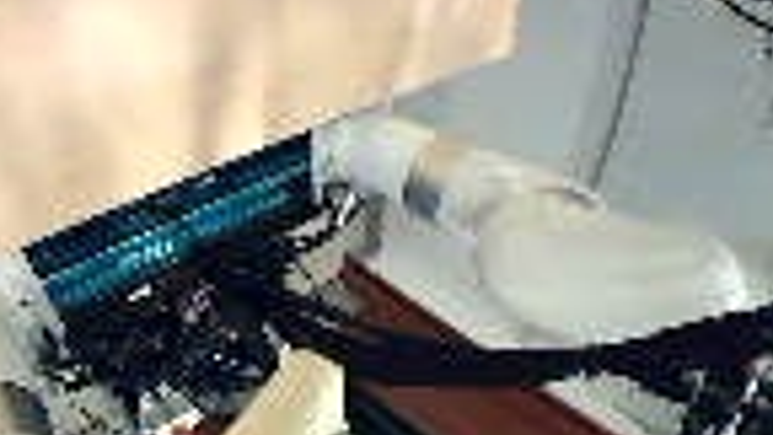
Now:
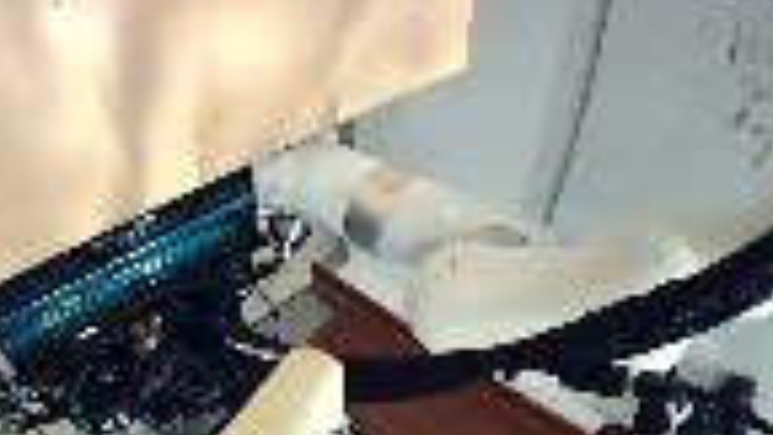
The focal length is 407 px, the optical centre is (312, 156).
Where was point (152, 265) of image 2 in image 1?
[206, 228]
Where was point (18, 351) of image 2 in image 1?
[66, 308]
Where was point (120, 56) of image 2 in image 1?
[201, 7]
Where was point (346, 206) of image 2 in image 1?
[405, 174]
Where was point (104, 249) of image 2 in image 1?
[157, 209]
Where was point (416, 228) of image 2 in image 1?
[477, 193]
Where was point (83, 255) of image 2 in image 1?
[136, 213]
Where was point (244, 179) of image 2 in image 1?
[301, 145]
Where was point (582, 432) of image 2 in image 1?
[611, 433]
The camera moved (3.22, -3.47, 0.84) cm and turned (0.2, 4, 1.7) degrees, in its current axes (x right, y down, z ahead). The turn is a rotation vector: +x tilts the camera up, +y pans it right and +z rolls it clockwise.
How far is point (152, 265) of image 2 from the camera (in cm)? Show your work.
Match in image 1: (206, 228)
Lens distortion: too large to triangulate
Depth by eye ~ 41.5 cm
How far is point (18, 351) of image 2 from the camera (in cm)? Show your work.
Match in image 1: (66, 308)
Lens distortion: too large to triangulate
Depth by eye ~ 32.7 cm
